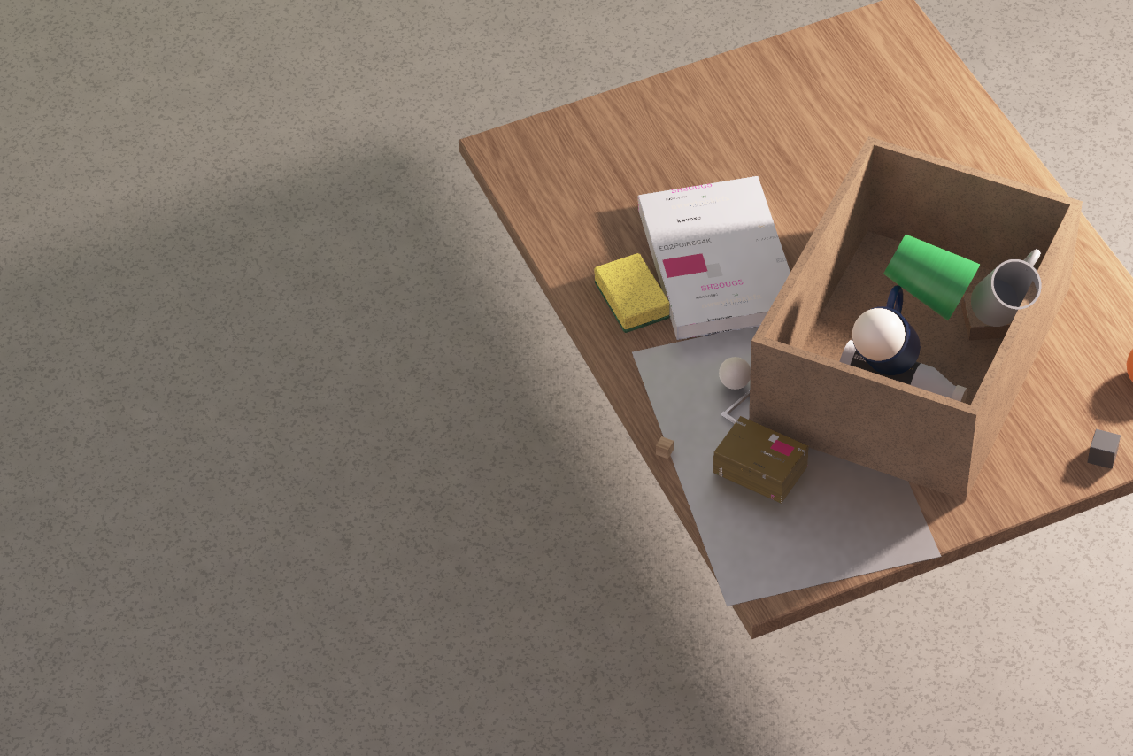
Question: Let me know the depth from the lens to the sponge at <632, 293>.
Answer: About 12.8 ft from the camera.

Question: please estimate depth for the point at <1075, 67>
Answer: That's 16.7 ft.

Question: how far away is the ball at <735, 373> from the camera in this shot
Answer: It's roughly 12.5 ft from the lens.

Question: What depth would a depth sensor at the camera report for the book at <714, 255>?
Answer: Roughly 13.0 ft.

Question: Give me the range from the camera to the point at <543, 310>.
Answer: 15.6 ft or so.

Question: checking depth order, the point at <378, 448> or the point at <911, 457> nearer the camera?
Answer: That would be the point at <911, 457>.

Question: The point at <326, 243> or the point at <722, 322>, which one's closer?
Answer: The point at <722, 322> is in front.

